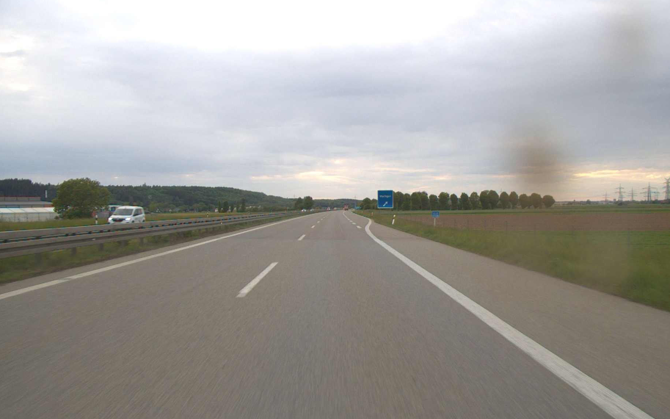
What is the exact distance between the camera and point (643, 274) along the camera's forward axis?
10.7 meters

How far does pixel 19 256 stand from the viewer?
13.1 metres

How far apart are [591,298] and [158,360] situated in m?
7.69

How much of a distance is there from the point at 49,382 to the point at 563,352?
16.7ft

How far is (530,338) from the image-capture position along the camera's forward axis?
7071 mm

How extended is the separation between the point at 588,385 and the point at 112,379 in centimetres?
420

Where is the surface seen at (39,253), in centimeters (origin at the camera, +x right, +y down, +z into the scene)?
(-693, 99, 1400)

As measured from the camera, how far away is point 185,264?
15852 millimetres

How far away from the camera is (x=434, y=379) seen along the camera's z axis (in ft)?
17.3

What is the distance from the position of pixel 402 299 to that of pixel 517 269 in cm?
640

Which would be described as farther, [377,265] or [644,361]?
[377,265]

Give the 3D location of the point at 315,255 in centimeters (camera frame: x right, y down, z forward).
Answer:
(-64, 143, 1944)

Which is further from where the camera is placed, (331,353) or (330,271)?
(330,271)

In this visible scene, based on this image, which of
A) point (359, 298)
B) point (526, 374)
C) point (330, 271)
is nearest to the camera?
point (526, 374)

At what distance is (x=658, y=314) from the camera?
28.7ft

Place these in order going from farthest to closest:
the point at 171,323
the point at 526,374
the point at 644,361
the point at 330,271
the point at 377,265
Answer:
the point at 377,265 → the point at 330,271 → the point at 171,323 → the point at 644,361 → the point at 526,374

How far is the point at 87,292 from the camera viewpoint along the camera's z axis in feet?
34.4

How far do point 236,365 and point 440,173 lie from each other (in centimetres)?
3508

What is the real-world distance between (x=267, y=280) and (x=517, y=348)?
6829 millimetres

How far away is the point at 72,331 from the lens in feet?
23.9

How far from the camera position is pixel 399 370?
563 centimetres

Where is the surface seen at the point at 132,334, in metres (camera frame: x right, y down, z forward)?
(-2.43, 1.43, 7.16)

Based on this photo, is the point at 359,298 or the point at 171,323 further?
the point at 359,298
